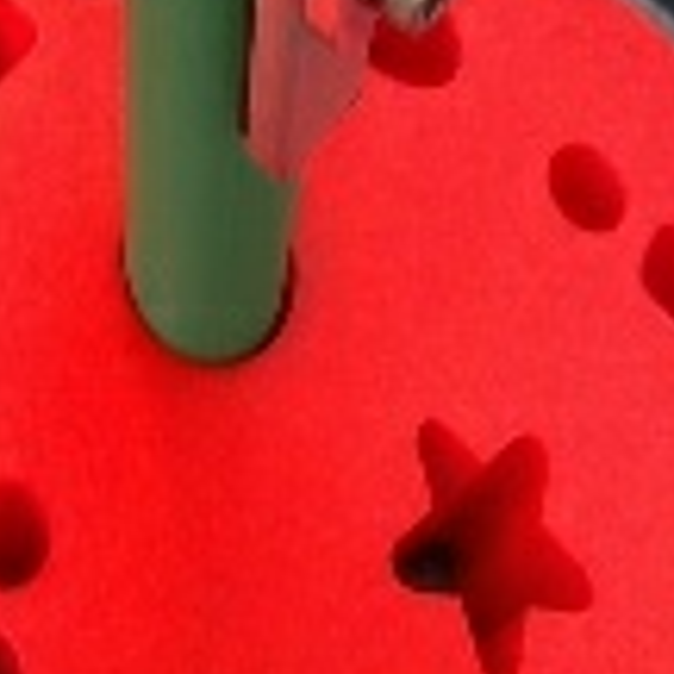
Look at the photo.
Seen from the camera, point (371,602) lies at a depth of 7 inches.
Between point (664,664) and point (483,152), the distance is 3 inches.
Of point (489,227) and point (46,227), nearest the camera position is point (46,227).
In terms of distance to the camera, between point (664,664) and point (471,564) the larger belongs to point (471,564).
